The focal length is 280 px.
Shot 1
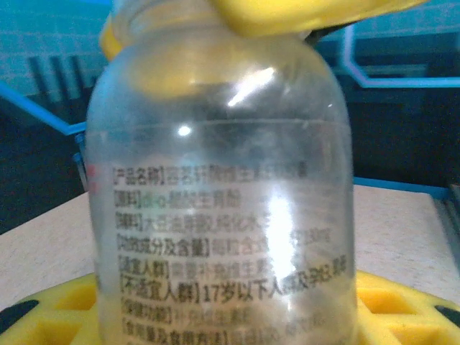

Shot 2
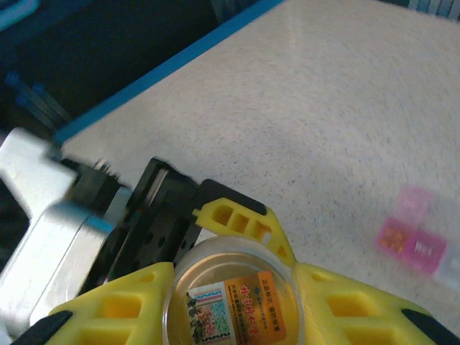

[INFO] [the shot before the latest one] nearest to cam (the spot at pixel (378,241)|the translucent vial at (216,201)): the translucent vial at (216,201)
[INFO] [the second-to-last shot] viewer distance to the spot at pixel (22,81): 510 mm
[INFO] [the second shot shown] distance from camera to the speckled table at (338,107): 437 mm
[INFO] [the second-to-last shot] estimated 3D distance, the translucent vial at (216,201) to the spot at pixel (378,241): 451 mm
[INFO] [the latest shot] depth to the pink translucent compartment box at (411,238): 287 mm
